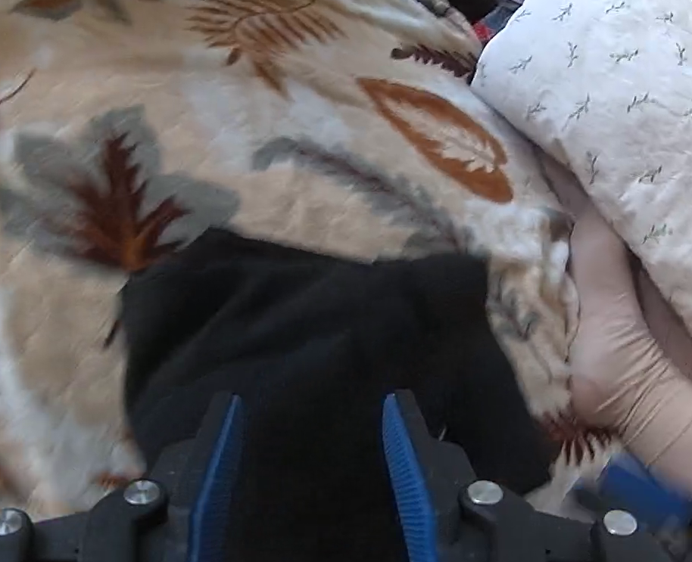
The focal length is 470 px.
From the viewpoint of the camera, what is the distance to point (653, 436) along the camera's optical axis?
305mm

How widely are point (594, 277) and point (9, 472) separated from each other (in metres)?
0.43

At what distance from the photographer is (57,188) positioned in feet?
0.72

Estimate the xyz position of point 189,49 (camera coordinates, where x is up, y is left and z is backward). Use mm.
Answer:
(175, 115, -305)

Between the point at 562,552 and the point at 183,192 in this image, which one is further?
the point at 183,192

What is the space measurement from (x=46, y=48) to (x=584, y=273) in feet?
1.53

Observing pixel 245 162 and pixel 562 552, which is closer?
pixel 562 552

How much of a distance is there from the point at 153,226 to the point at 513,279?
9.74 inches

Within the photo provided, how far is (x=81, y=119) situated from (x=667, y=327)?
48.5 cm

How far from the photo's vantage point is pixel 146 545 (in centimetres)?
6.5

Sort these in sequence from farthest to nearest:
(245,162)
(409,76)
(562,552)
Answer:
(409,76) > (245,162) > (562,552)

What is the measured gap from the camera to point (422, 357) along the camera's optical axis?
0.19 m

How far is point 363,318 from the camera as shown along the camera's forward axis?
0.18 meters

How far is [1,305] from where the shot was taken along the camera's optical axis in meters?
0.18

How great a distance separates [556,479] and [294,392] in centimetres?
20.8

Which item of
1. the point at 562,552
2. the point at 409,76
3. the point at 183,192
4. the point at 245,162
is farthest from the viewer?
the point at 409,76

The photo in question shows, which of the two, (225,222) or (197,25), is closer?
(225,222)

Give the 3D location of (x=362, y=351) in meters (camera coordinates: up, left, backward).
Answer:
(-0.027, -0.006, -0.179)

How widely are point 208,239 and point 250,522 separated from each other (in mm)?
127

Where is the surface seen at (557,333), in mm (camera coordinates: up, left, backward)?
(-40, -164, -332)

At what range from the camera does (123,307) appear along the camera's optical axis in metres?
0.19

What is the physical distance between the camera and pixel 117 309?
0.20 m

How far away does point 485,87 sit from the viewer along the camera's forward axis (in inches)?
16.56
